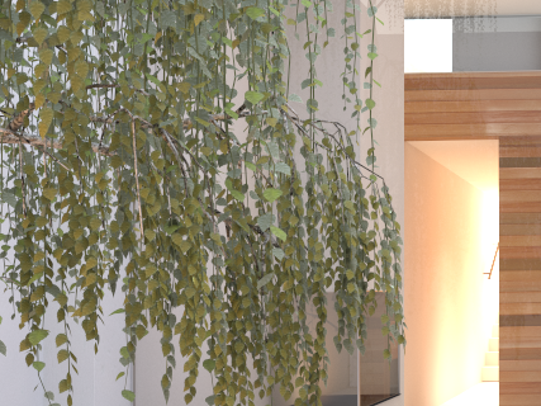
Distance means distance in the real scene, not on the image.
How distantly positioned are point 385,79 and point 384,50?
0.38 ft

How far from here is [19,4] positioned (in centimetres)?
186

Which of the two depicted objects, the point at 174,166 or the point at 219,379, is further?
the point at 219,379

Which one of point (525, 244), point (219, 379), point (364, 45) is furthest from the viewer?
point (364, 45)

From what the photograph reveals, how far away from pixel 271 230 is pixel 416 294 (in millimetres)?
2547

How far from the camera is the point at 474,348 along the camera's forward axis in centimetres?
417

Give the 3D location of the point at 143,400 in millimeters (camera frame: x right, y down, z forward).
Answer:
(-468, 787, 4581)

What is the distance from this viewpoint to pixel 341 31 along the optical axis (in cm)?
446

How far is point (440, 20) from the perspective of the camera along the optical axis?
4331mm

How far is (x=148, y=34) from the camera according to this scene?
2.26m

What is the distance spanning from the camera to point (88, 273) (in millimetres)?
1961

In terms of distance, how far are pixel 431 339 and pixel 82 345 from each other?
1265mm

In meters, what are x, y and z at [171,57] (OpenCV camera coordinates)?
(-0.22, -0.34, 2.80)

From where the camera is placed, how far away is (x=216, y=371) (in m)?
2.23

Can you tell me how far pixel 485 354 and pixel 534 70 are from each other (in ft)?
3.73

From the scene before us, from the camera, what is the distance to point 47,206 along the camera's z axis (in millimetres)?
1978

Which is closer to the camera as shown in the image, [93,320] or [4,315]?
[93,320]

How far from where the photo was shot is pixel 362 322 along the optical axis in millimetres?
2359

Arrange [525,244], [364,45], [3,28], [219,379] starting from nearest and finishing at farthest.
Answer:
1. [3,28]
2. [219,379]
3. [525,244]
4. [364,45]

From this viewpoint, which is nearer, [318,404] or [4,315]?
[318,404]

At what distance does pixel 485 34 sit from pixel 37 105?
293 cm

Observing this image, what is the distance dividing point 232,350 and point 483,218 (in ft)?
6.97

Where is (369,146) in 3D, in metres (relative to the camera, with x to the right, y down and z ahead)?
(0.37, -0.23, 4.38)
